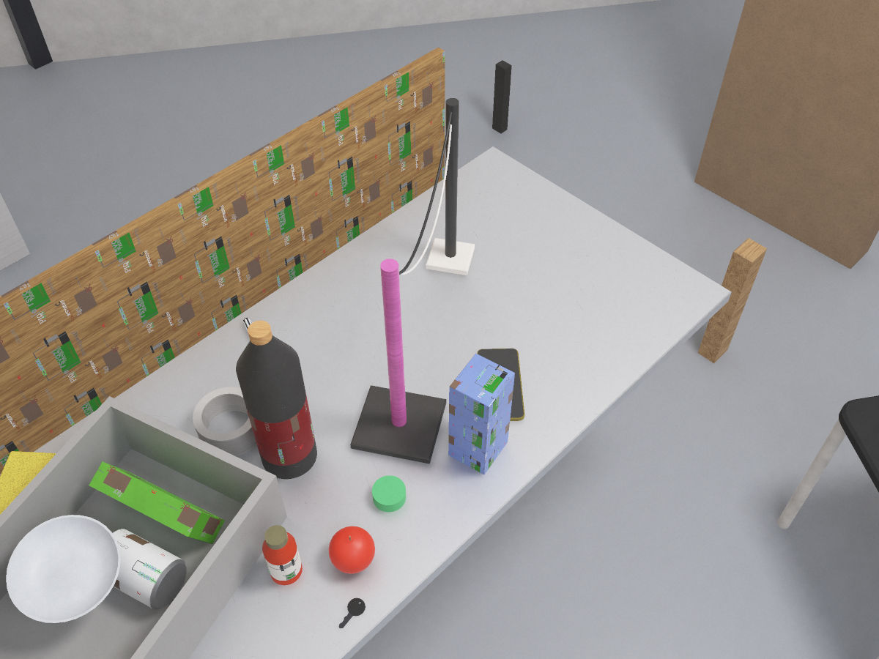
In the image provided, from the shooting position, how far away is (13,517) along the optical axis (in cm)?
123.6

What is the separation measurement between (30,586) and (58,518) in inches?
3.65

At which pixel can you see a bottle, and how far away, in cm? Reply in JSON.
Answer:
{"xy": [281, 556], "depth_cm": 123.1}

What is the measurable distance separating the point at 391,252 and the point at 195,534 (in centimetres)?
67.7

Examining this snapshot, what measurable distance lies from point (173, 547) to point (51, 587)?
0.573 feet

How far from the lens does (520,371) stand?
1.54m

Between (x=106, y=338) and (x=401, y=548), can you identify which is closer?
(x=401, y=548)

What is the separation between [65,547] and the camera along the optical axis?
4.082ft

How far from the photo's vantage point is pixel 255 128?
3078 mm

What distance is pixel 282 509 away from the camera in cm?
133.3

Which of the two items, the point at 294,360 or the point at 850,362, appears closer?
the point at 294,360

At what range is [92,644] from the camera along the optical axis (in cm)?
123.3

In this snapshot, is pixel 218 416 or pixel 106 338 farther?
pixel 106 338

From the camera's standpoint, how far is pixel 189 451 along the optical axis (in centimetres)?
132.2

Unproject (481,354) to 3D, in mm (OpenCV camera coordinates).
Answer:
(72, 42, 1551)

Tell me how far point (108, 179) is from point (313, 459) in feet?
6.12

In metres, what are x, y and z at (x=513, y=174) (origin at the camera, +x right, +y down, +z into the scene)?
(0.154, -0.320, 1.865)

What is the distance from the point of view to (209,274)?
68.36 inches
